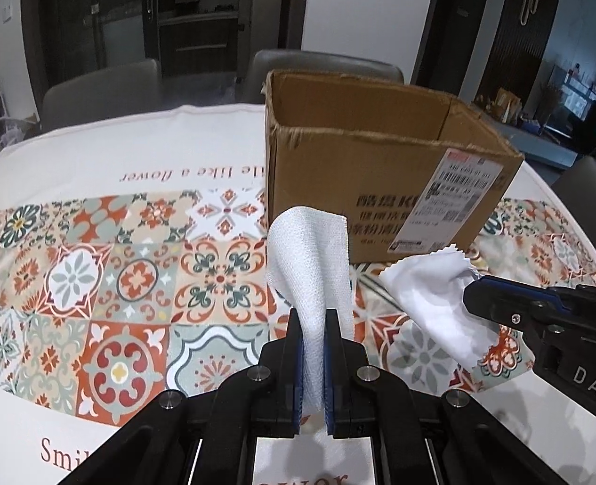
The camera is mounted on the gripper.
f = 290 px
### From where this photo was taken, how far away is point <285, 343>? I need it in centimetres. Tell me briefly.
9.7 centimeters from the camera.

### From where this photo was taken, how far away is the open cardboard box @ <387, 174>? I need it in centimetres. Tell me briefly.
20.6 centimeters from the camera.

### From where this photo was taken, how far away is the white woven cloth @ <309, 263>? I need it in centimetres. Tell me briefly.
11.5 centimeters from the camera.

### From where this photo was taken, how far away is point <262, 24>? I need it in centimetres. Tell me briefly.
115.0 centimeters from the camera.

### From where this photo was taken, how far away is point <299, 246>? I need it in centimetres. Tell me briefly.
11.9 centimeters from the camera.

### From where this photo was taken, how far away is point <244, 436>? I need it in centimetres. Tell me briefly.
5.6 centimeters from the camera.

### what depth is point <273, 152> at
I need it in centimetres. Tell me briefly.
Maybe 19.0 centimeters.

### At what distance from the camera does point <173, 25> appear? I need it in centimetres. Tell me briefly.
I'd say 225.7 centimeters.

